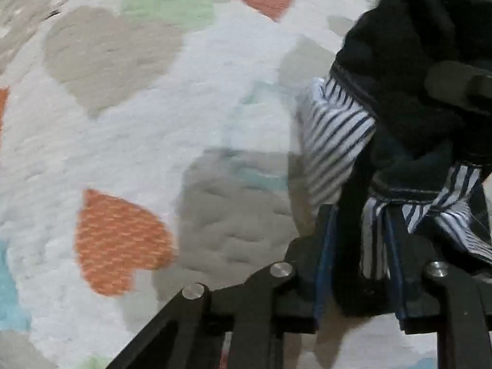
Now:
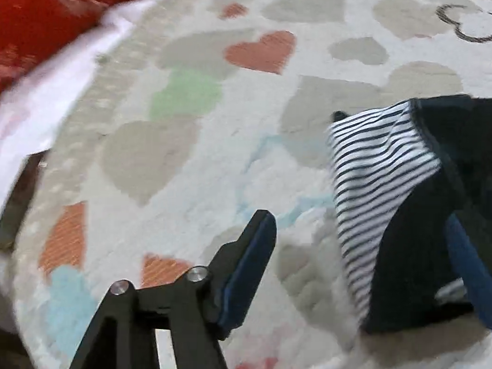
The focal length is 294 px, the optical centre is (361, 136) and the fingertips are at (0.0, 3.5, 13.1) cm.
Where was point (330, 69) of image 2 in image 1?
[326, 39]
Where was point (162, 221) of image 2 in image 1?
[120, 146]
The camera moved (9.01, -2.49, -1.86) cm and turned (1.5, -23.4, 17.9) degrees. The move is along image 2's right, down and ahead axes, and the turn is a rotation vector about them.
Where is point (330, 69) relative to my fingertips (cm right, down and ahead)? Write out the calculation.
Same point in image 1: (326, 39)
Lens distortion: small
Corrected for the turn = (326, 39) rotated by (-1.5, 23.4, -17.9) degrees = (418, 43)
Shift in x = 418 - 330 = 88 px
Pixels from centre = 418 - 361 = 57 px
Depth = (focal length * move right - pixels from centre * move ahead) / shift = (294 * 9.01 - 57 * (-1.86)) / 88 = (2648.94 - (-106.02)) / 88 = 2754.96 / 88 = 31.3 cm
Right of the camera ≈ -3.4 cm
Down from the camera ≈ -7.4 cm
Offset = (right, down, depth) - fingertips = (-3.4, -7.4, 31.3) - (0.0, 3.5, 13.1) = (-3.4, -10.9, 18.2) cm
Would the fingertips close on that exact spot? no
